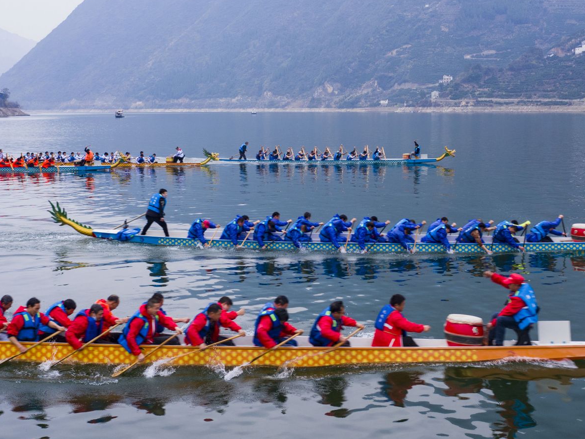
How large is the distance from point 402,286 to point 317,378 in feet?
29.6

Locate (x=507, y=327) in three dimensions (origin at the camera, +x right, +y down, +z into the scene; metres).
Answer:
(5.53, 2.78, 16.79)

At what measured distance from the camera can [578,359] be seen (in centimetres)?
1678

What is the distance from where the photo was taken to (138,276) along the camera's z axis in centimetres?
2622

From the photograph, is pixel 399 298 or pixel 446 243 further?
pixel 446 243

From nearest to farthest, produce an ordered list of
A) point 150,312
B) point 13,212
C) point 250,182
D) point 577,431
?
point 577,431
point 150,312
point 13,212
point 250,182

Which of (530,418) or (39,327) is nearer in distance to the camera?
(530,418)

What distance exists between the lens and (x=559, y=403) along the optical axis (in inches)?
582

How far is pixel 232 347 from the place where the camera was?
1648 cm

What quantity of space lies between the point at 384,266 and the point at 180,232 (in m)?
10.1

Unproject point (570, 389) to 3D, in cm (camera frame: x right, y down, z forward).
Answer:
(659, 402, 1550)

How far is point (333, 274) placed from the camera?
26.1 metres

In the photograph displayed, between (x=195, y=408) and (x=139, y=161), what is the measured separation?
185 ft

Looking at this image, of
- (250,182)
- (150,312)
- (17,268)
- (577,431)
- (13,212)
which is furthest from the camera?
(250,182)

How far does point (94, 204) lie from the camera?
45583 mm

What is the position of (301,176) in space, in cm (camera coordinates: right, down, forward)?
(82, -401, 6090)

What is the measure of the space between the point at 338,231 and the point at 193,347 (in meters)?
13.7

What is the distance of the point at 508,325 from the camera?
16.7 metres

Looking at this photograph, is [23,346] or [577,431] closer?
[577,431]

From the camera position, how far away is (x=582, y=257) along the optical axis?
94.2 ft

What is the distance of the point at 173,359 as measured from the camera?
54.4 ft

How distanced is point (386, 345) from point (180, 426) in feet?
19.1

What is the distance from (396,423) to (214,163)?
6088 centimetres
